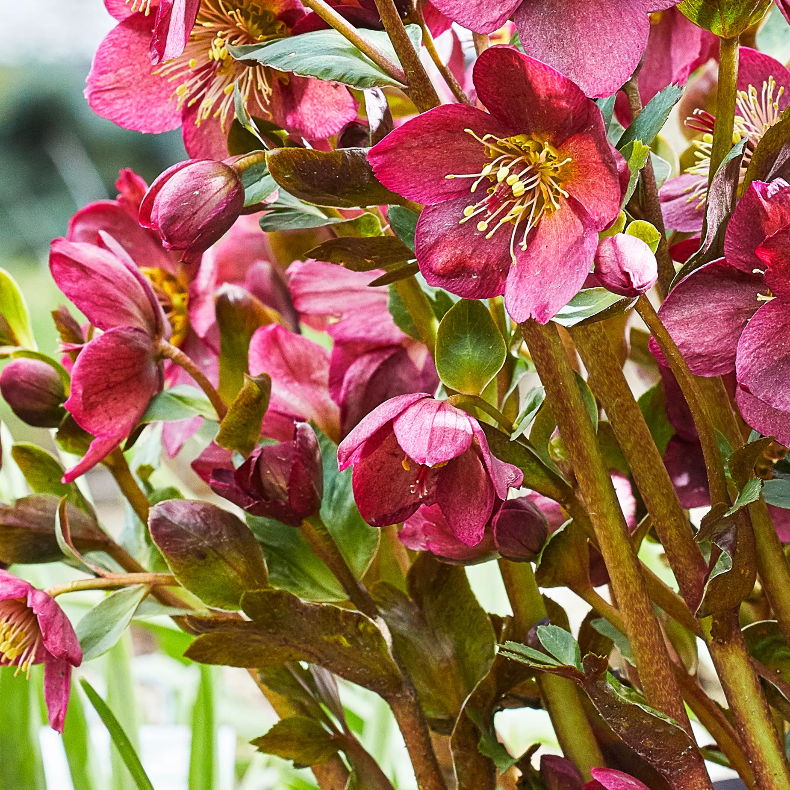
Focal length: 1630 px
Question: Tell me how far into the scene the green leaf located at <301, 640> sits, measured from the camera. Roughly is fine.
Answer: approximately 439 mm

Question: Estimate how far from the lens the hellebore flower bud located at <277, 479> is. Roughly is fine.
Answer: approximately 431 mm

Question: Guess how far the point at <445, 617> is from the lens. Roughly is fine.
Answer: approximately 471 mm

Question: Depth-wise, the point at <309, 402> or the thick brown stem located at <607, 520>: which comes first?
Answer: the thick brown stem located at <607, 520>

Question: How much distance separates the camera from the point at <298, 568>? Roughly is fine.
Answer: approximately 477 mm

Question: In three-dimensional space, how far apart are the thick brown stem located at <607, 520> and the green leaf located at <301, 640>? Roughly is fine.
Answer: approximately 93 mm

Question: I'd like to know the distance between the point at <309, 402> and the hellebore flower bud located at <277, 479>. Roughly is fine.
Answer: approximately 60 mm

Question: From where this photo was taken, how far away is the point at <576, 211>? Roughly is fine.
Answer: approximately 377 mm

